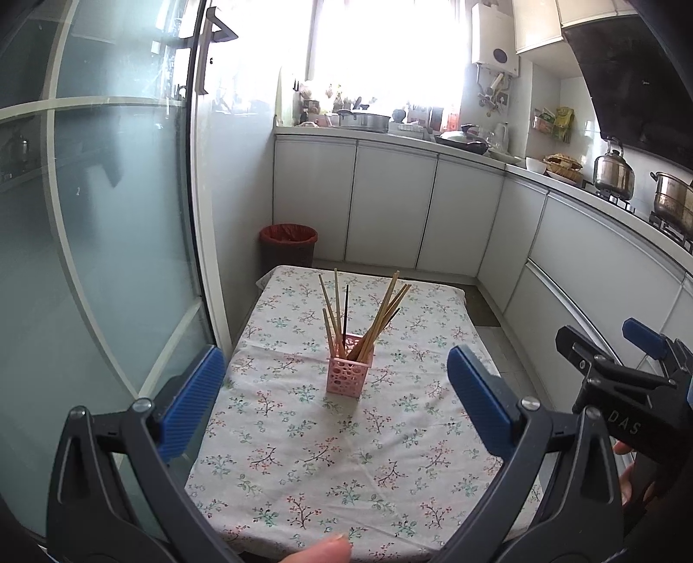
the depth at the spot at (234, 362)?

50.9cm, roughly.

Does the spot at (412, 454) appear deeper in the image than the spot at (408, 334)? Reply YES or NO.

NO.

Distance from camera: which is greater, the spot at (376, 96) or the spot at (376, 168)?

The farther one is the spot at (376, 96).

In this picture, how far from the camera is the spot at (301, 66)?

The spot at (301, 66) sits about 130.3cm away.

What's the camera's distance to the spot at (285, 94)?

Somewhere near 111.0cm.

